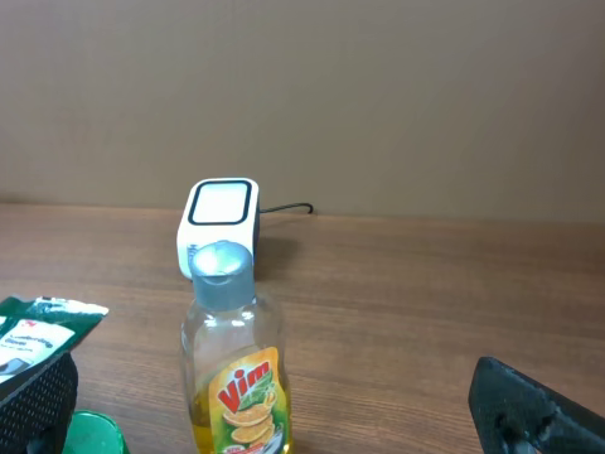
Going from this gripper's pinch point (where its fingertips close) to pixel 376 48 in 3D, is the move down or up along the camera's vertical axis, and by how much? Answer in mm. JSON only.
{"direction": "up", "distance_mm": 266}

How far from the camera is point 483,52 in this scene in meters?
0.519

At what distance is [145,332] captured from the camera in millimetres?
399

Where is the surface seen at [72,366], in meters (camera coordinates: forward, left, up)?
(0.090, 0.053, -0.032)

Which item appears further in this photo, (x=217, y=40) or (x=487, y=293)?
(x=217, y=40)

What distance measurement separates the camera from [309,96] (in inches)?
22.74

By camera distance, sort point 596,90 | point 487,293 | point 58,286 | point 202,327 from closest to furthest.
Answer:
1. point 202,327
2. point 487,293
3. point 58,286
4. point 596,90

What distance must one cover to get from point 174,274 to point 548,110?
515 mm

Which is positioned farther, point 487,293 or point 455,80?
point 455,80

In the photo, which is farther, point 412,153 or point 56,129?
point 56,129

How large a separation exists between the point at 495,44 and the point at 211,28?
1.213 feet

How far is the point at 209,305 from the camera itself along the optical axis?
0.202 m

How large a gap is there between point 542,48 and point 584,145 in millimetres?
139

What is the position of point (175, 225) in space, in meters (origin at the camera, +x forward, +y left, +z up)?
(0.632, 0.200, 0.003)

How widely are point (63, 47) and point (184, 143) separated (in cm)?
23.6

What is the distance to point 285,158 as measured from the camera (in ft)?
2.050

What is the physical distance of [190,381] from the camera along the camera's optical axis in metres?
0.222

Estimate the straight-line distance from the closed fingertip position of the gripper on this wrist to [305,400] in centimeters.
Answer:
25.0

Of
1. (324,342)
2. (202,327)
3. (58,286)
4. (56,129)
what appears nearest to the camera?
(202,327)

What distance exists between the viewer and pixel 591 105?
527 millimetres

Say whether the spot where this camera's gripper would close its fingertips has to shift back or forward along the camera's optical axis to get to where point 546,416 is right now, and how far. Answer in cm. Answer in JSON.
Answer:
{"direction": "back", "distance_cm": 2.2}

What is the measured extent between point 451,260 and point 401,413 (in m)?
0.249

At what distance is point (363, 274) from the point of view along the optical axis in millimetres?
488

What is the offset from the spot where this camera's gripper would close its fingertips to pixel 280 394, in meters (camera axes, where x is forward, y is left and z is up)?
(0.144, 0.006, -0.063)

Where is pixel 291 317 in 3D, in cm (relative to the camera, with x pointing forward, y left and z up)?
(41.8, 1.2, -9.2)

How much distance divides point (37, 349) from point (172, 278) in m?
0.164

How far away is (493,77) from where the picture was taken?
53.0cm
